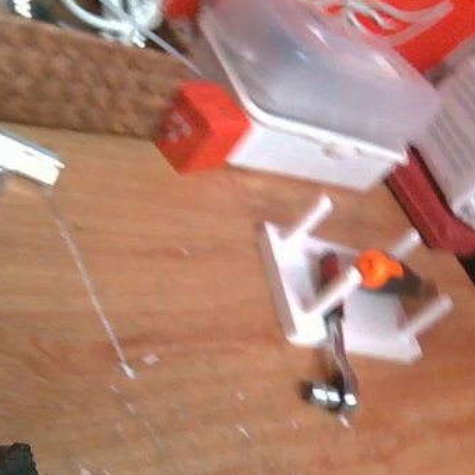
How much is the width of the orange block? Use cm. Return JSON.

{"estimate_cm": 6.4}

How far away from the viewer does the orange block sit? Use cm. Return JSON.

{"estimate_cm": 46.0}

